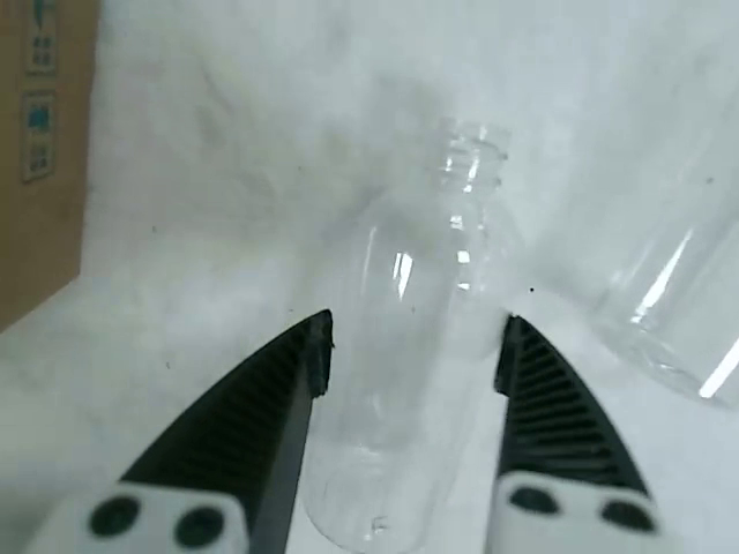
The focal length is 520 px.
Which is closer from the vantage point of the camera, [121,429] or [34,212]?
[34,212]

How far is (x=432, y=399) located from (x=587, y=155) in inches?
3.33

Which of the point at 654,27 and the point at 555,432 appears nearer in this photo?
the point at 555,432

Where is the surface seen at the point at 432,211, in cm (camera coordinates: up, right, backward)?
(1.8, 1.5, -14.5)

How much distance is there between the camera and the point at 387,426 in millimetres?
167

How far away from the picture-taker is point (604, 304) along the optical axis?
0.153 meters

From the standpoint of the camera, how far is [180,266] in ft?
0.493

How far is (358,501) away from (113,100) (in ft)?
0.467

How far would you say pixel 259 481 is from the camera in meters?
0.085

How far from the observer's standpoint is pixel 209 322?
15.6cm

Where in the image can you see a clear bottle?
(418, 335)

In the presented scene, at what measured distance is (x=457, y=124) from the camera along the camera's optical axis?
137 mm

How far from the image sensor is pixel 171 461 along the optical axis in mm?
86

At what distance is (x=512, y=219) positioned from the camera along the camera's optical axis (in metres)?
0.145

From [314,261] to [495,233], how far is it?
0.052 meters

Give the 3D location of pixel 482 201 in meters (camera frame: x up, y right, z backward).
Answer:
(0.021, 0.028, -0.144)

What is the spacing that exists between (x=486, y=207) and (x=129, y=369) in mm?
118

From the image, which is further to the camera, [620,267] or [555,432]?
[620,267]
